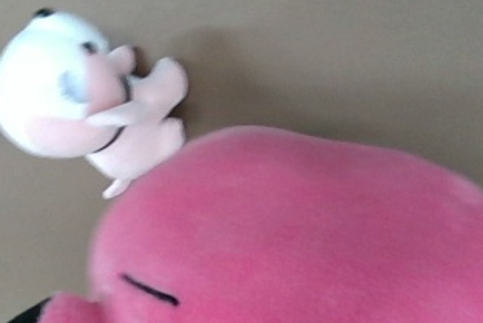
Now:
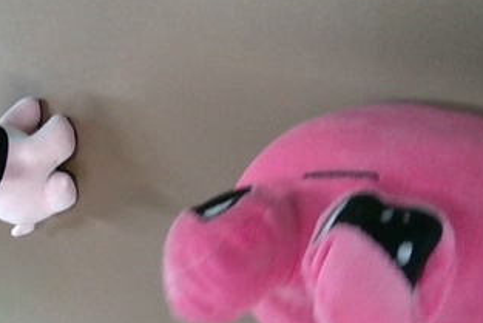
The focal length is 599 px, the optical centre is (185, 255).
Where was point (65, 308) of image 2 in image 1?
hidden
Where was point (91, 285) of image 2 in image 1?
hidden
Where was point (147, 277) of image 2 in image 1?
hidden
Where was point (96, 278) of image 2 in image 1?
hidden
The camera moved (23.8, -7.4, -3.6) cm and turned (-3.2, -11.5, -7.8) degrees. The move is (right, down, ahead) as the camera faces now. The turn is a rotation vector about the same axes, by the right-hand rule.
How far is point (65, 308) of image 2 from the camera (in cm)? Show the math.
In image 1: hidden, so can't triangulate
Depth ≈ 68.2 cm
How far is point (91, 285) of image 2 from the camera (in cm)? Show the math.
In image 1: hidden, so can't triangulate
Depth ≈ 62.7 cm
